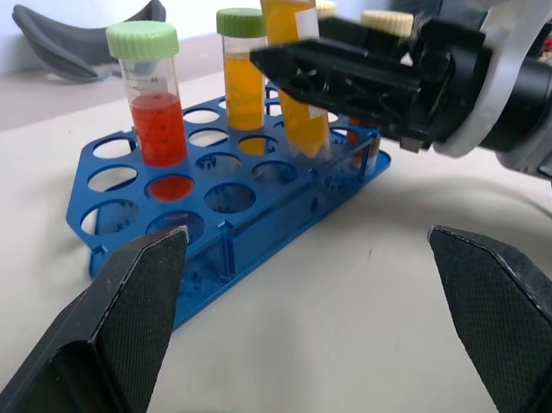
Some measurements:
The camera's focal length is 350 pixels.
**Which one is deeper in the image, pixel column 86, row 271 or pixel column 418, row 87? Tell me briefly.**
Pixel column 86, row 271.

**Depth to pixel column 155, row 258, please. [millimeters] A rough figure will do. Answer in a sentence.**
It's roughly 80 mm from the lens.

**If you stretched a string from pixel column 155, row 258 straight to pixel column 493, row 124, how long would it be? [millimeters] A rough figure will do. Tell me briefly.**
Straight line: 169 mm.

**what is distance of pixel column 324, row 69 to the camera
[millimeters] A rough figure will do. Tell me briefly.**
Around 151 mm.

**Please estimate how far pixel column 345, row 125 lies from pixel column 324, row 69. [millimeters] A rough figure will do. Tell me briefly.**
~118 mm

**Find the real distance, not the image one, between pixel column 86, row 271 and pixel column 209, row 283. [millimeters] A rough figure will do. Tell me briefly.**
roughly 77 mm

